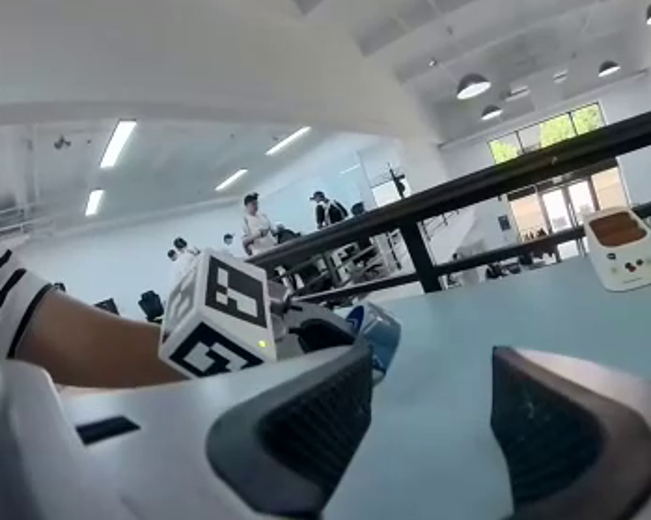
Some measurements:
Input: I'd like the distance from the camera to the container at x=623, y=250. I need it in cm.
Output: ~27.1 cm.
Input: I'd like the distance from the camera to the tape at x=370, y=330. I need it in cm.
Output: ~30.5 cm.
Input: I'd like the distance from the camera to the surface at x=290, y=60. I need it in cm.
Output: ~287.2 cm.
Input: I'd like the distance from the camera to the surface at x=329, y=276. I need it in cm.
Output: ~282.5 cm.
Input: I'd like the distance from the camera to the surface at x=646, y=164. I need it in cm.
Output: ~325.7 cm.
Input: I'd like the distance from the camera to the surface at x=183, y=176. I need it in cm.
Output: ~545.9 cm.
